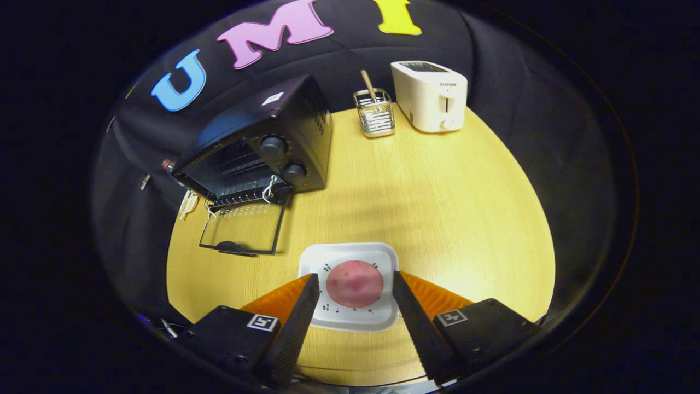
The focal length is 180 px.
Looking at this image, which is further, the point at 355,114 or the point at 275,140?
the point at 355,114

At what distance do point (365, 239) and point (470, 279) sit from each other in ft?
0.615

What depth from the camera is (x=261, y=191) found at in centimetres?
31.5

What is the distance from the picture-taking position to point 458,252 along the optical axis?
22.3cm

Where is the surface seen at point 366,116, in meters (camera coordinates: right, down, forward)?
(0.025, -0.214, 0.353)

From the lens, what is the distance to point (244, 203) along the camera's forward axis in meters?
0.371

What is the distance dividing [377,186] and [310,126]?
0.573 feet

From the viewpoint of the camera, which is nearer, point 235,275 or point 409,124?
point 235,275

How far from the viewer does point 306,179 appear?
0.300m

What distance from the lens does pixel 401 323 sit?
179 millimetres

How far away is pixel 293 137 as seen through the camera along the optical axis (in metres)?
0.219

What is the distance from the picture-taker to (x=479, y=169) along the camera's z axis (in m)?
0.284

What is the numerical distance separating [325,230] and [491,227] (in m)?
0.290

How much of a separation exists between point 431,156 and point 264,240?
1.283 feet

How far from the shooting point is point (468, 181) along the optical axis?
0.913 ft

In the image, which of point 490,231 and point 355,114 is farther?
point 355,114

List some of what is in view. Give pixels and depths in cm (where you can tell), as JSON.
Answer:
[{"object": "white pop-up toaster", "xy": [431, 96], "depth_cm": 26.5}, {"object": "white square plate", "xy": [350, 319], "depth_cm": 19.8}, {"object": "rack", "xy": [242, 196], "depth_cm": 32.1}, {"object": "wooden table", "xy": [438, 208], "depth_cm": 26.8}, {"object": "small wire basket", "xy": [374, 114]}, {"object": "round pink slice", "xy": [354, 283], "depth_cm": 22.3}]

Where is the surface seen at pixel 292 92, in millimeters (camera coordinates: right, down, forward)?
(-102, -201, 222)
